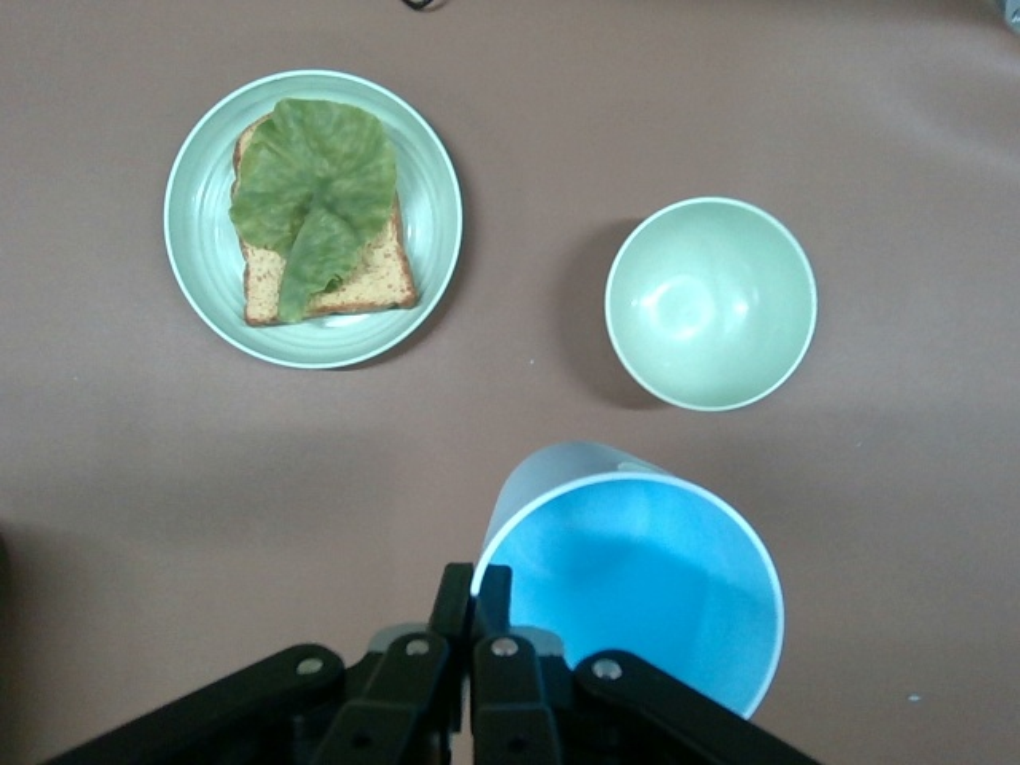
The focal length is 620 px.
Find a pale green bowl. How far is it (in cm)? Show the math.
Location: (713, 305)
Edges: (711, 198), (711, 410)
Apparent span = 410 - 198 = 212 px
True span ≈ 13.5 cm
Depth = focal length · true span / apparent span = 620 · 13.5 / 212 = 39.5 cm
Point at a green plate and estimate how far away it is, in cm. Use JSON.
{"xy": [200, 271], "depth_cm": 41.8}
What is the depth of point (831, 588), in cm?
44.9
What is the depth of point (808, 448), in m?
0.45
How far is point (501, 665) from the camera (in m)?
0.11
